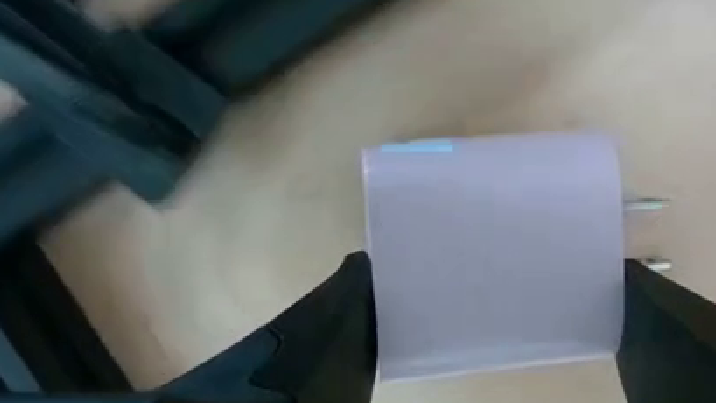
In camera coordinates, point (358, 204) has a depth of 5 in.
The camera's distance to point (680, 309) comes out to 3 in.
The pale pink block near (491, 254) lies at roughly 4 in from the camera.
